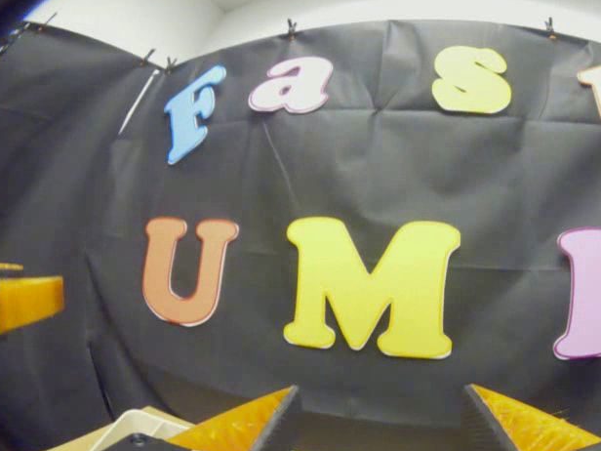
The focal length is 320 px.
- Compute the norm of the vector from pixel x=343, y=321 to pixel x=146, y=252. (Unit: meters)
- 0.542 meters
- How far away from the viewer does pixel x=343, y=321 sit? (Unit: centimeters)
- 61.0 centimeters
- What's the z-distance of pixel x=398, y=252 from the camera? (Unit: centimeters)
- 59.6 centimeters
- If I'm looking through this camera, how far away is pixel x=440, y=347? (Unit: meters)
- 0.521 meters
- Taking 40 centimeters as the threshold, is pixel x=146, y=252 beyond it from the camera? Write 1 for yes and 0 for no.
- 1
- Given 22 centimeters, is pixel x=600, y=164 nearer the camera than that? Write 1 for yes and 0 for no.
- 0
